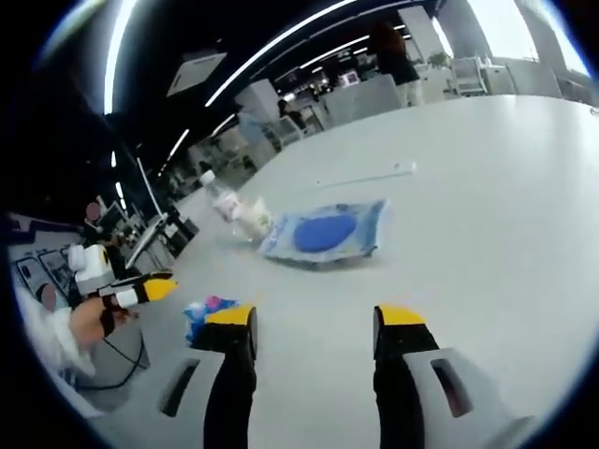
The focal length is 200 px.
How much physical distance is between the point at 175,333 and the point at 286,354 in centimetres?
28.7

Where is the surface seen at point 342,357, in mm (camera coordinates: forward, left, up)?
(155, -30, -134)

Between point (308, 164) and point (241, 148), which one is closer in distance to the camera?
point (308, 164)

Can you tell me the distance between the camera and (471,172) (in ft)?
0.814

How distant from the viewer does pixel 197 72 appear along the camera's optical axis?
227.5cm

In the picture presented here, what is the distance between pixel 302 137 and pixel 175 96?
2986 millimetres

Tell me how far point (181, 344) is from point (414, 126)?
80.7cm

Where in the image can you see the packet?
(203, 313)

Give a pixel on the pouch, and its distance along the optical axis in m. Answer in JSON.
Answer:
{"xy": [326, 232], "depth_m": 0.306}

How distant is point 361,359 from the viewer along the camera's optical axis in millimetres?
146

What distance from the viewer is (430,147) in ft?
1.215

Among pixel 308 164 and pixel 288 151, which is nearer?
pixel 308 164

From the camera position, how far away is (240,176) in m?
4.741

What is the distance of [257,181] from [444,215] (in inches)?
29.28

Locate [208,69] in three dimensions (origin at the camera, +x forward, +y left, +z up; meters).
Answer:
(2.419, 1.830, 2.656)

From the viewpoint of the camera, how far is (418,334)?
7.0 centimetres

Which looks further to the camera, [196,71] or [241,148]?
[241,148]

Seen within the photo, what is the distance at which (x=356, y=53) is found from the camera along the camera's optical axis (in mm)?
2379

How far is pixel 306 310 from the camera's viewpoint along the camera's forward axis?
222 millimetres
